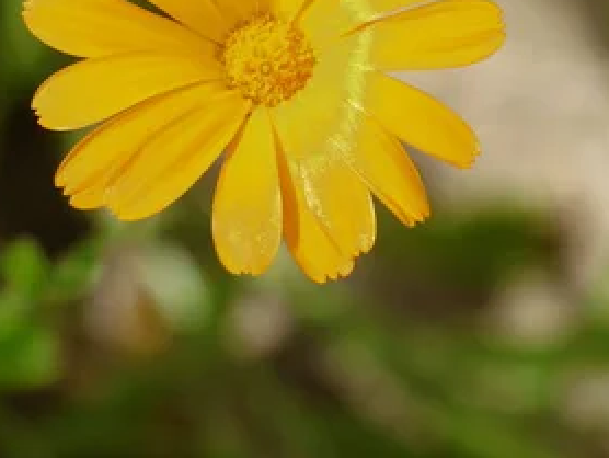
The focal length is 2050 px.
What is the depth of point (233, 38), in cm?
22.0
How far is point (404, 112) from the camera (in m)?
0.209
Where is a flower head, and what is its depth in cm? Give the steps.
Location: (261, 47)
Edge pixels: (29, 29), (493, 51)
Apparent size = sqrt((493 - 29)^2 + (51 - 29)^2) = 465 px
True size: about 4.8 cm
Distance = focal length * true size / apparent size = 2050 * 4.8 / 465 = 21.2 cm
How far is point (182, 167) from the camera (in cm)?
21.0
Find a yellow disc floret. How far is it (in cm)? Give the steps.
Location: (268, 60)
Edge pixels: (222, 49), (314, 69)
Apparent size = sqrt((314 - 222)^2 + (69 - 49)^2) = 94 px
True size: about 1.0 cm
Distance = focal length * true size / apparent size = 2050 * 1.0 / 94 = 21.8 cm
